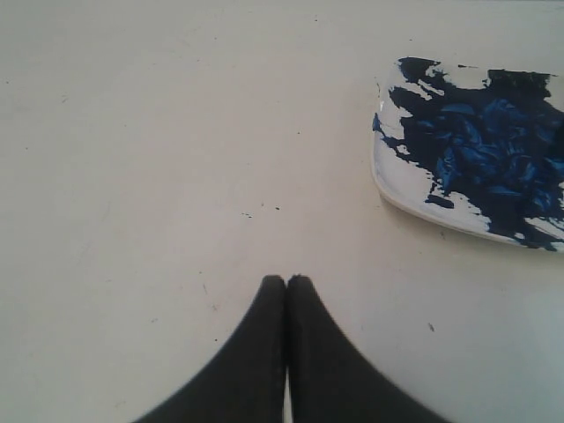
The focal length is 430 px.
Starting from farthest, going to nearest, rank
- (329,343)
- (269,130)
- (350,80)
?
(350,80) > (269,130) > (329,343)

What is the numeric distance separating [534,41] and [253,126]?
382 millimetres

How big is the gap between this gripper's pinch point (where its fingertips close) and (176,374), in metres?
0.141

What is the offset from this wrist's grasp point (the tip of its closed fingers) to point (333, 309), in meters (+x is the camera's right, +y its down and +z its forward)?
(0.029, 0.038, 0.139)

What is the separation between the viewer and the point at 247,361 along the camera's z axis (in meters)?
0.076

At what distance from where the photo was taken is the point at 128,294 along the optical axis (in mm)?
266

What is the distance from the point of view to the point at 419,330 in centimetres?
24.9

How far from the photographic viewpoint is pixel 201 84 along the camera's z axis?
0.458m

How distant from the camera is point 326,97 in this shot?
440 mm

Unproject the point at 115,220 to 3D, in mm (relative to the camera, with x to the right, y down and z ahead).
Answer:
(-118, 21, 311)

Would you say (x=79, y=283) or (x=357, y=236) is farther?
(x=357, y=236)

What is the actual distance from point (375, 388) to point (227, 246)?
0.758 ft

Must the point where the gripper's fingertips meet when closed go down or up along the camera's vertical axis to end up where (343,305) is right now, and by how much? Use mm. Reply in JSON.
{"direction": "down", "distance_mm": 36}

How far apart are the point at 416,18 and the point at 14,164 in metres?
0.507

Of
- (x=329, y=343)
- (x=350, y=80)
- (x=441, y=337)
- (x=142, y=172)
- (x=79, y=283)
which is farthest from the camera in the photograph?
(x=350, y=80)

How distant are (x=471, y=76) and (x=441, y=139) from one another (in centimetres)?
11.0

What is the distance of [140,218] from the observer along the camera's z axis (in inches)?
12.31

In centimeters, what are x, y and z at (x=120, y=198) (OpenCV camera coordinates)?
(-12.1, 0.5, 32.8)

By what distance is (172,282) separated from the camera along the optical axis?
27.3 centimetres

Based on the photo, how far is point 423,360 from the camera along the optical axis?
9.32 inches

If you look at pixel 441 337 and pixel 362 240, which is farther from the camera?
pixel 362 240

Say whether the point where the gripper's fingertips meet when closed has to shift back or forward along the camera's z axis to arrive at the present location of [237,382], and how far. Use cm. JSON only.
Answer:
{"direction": "back", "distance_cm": 5.0}

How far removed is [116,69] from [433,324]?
0.410 m

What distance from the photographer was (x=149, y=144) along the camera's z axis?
14.88 inches

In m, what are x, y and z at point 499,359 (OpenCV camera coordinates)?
(0.118, 0.091, 0.238)

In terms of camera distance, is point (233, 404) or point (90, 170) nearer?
point (233, 404)

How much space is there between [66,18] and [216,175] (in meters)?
0.388
